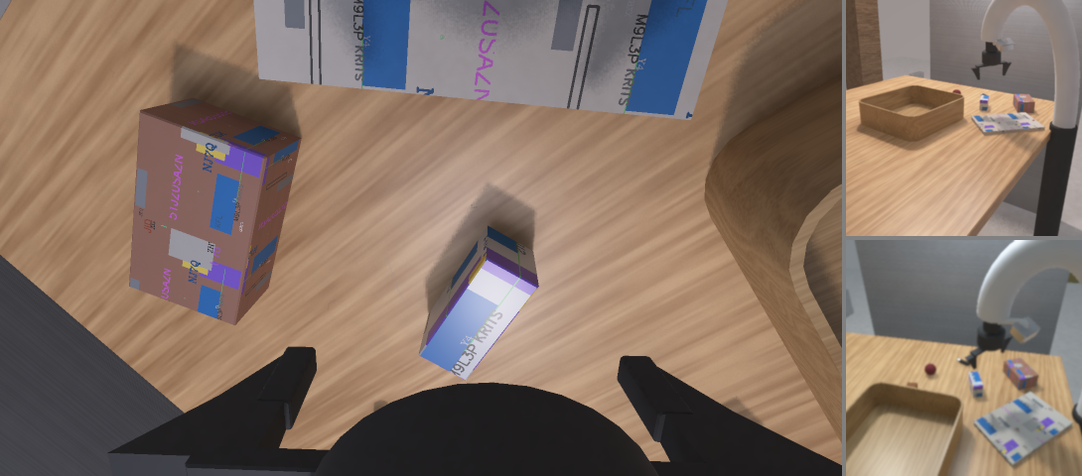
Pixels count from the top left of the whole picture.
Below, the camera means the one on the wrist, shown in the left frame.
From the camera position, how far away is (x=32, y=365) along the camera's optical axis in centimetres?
53.1

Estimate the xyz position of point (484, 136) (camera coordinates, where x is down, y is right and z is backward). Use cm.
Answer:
(-5.4, 3.3, -24.9)

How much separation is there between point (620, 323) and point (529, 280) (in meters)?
0.087

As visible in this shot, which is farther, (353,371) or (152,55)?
(353,371)

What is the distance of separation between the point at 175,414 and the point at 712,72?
690mm

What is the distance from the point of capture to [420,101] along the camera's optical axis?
246mm

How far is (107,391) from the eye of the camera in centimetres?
57.6

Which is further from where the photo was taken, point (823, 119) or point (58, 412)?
point (58, 412)

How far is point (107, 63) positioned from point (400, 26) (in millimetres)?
171

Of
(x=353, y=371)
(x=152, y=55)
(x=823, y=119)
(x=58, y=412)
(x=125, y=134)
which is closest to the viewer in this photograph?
(x=823, y=119)

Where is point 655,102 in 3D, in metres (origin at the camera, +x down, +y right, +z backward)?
(-0.063, 0.110, -0.219)

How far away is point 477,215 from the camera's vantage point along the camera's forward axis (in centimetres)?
26.7

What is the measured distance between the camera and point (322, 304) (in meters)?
0.308

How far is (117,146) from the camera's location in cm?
28.3

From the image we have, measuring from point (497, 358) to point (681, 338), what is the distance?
11.0 centimetres

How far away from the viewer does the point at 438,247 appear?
27.9 cm

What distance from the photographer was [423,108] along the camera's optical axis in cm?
24.8

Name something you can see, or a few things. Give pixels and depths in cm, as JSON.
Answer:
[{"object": "box", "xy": [479, 303], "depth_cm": 24.1}]
